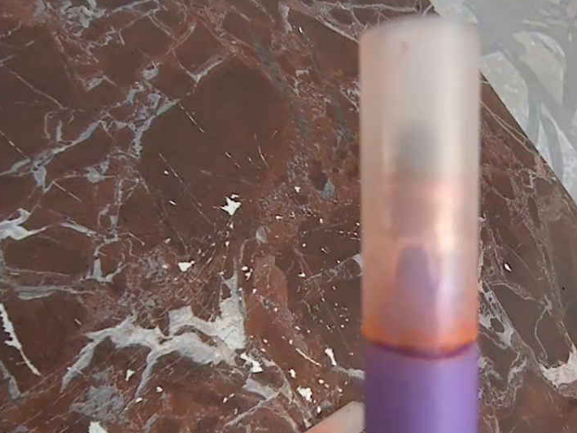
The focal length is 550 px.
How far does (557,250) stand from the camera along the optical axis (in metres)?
0.494

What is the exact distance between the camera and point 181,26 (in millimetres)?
401

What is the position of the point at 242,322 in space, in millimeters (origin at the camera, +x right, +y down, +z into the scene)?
(-21, 53, 298)

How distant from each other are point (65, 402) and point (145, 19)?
0.773 ft

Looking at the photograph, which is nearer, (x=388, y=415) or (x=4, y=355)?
(x=388, y=415)

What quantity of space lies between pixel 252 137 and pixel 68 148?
108mm

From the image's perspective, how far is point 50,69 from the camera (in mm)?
333

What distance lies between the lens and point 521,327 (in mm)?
404

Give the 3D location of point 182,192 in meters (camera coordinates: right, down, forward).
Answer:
(-0.053, -0.011, 0.327)

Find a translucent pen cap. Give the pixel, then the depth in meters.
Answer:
(419,178), 0.062 meters

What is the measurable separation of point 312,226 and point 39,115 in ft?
0.496

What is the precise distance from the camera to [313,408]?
0.288 meters

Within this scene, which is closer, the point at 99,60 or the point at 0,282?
the point at 0,282

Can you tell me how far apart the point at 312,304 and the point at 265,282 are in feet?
0.099

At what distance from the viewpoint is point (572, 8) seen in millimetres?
599

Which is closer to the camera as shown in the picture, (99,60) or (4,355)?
(4,355)

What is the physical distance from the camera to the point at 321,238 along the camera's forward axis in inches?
14.01

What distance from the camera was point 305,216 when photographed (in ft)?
1.186
